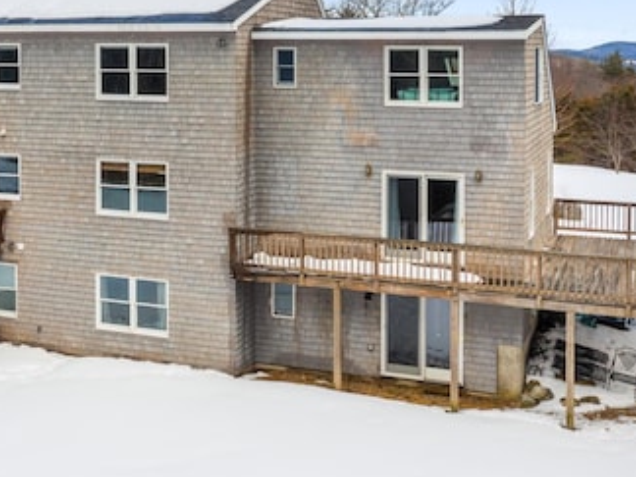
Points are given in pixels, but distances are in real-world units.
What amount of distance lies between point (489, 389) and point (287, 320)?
3924 millimetres

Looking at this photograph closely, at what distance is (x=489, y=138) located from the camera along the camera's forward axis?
1669 cm

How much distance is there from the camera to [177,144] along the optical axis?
1743 centimetres

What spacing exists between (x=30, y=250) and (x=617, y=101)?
38.0m

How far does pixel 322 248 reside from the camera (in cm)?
1706

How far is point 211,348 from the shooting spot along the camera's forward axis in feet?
57.7

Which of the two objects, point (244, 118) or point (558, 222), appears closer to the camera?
point (244, 118)

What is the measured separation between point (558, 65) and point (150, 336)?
49.4m

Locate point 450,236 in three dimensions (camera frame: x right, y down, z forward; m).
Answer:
(2.37, -0.04, 17.29)

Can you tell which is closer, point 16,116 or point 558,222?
point 16,116

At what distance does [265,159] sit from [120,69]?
330cm

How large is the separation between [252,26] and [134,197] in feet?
13.0

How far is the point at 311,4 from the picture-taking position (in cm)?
2065

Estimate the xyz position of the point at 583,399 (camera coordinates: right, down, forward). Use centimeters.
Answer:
(470, 286, 1750)

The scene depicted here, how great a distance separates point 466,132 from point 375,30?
2.43m

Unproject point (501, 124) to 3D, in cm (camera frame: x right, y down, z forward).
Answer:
(315, -197, 1658)

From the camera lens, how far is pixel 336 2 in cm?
5444

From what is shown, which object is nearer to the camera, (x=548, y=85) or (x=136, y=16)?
(x=136, y=16)

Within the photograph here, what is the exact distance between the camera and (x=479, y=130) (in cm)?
1673

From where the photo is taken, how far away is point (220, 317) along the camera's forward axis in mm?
17445

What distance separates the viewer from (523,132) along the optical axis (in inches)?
652
